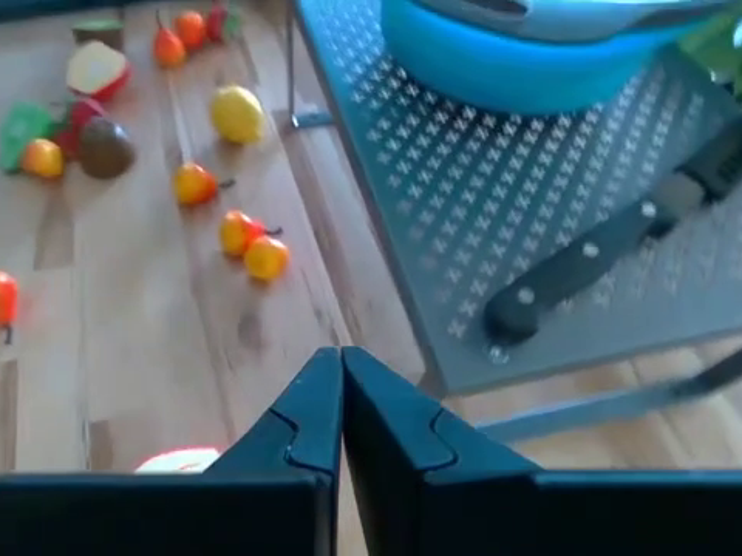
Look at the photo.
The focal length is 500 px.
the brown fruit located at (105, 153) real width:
44 millimetres
